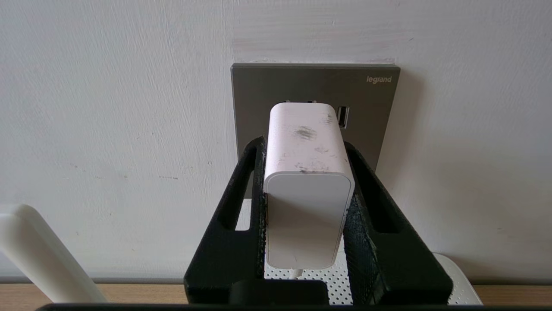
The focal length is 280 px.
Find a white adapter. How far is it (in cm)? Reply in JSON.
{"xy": [306, 181], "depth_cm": 8.7}
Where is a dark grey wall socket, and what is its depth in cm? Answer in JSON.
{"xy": [267, 90], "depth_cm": 14.4}
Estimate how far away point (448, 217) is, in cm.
20.1
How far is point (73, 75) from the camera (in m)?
0.147
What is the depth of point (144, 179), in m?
0.186
